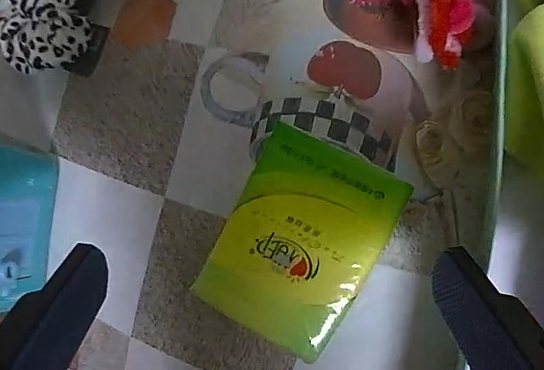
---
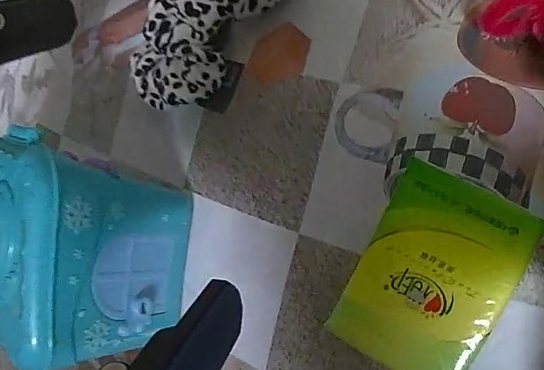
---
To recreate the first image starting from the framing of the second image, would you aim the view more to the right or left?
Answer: right
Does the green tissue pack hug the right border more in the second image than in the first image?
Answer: yes
